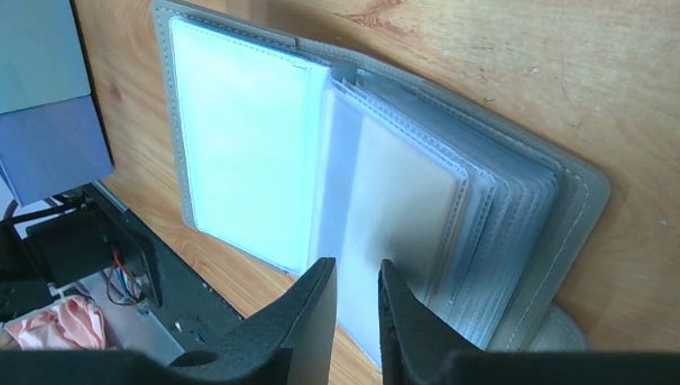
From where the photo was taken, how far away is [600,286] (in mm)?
117

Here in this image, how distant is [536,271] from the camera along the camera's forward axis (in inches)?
4.77

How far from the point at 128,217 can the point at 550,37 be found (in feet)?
1.323

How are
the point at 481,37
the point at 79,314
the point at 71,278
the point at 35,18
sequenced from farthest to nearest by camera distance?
the point at 79,314 > the point at 71,278 > the point at 35,18 > the point at 481,37

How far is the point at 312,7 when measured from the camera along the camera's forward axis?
0.163 metres

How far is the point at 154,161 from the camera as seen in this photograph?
33.7 cm

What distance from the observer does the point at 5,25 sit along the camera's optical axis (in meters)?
0.322

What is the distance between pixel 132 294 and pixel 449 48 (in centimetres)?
45.7

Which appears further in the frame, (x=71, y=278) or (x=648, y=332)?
(x=71, y=278)

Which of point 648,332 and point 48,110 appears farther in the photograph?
point 48,110

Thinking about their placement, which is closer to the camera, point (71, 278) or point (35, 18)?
point (35, 18)

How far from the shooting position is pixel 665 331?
0.107 metres

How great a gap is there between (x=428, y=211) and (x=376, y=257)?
0.031 meters

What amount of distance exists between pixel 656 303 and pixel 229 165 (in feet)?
0.474

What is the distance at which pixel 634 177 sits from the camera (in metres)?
0.102

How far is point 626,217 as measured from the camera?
10.6cm

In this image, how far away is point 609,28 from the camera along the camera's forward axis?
0.315ft

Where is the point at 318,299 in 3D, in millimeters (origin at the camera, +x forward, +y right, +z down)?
(110, -5, 24)

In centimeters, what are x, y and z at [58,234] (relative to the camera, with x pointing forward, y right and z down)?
(44.0, -24.7, 3.7)

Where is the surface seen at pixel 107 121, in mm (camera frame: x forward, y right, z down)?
(386, -179, -54)

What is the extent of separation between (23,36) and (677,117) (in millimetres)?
374

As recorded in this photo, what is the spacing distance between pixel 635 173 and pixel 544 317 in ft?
0.158

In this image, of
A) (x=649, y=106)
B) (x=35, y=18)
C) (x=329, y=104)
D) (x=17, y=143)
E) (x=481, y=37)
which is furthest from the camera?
(x=17, y=143)
